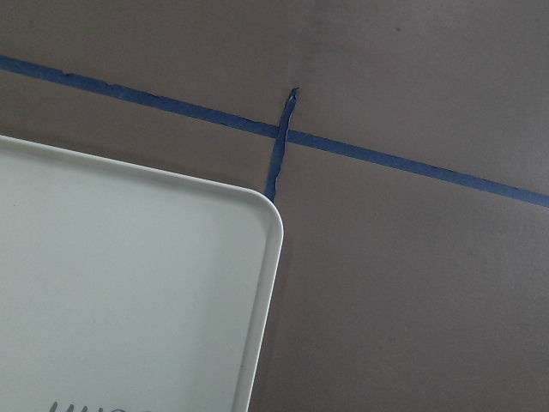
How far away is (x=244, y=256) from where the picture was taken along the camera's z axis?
0.31 metres

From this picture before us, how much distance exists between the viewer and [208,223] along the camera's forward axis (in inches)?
12.15

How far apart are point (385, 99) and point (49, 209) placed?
27.7 cm

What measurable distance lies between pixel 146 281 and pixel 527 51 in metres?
0.39

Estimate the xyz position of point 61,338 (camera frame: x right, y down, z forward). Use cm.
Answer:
(-15.6, 9.5, 29.1)

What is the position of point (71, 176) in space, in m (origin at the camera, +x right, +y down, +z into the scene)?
(-0.148, -0.023, 0.291)

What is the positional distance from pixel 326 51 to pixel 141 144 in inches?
6.51

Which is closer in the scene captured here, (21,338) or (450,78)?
(21,338)

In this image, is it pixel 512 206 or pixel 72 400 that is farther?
pixel 512 206

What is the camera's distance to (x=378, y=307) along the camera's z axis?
1.108 feet

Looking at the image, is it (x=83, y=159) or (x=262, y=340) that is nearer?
(x=83, y=159)

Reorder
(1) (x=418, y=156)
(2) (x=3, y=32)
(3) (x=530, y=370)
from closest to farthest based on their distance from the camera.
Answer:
(2) (x=3, y=32) → (1) (x=418, y=156) → (3) (x=530, y=370)

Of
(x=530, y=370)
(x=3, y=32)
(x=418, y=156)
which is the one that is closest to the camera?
(x=3, y=32)

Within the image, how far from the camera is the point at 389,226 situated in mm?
338

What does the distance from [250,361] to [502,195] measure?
263 millimetres

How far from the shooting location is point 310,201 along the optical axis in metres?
0.33

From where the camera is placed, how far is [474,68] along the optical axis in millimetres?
351

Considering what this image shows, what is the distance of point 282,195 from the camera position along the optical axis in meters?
0.32

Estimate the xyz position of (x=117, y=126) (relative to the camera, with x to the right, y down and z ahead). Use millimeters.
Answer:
(-118, -61, 297)

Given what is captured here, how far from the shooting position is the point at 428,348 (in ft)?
1.14

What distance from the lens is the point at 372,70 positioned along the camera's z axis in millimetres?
333

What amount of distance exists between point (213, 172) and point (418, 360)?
0.778 ft

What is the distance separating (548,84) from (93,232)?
0.41 metres
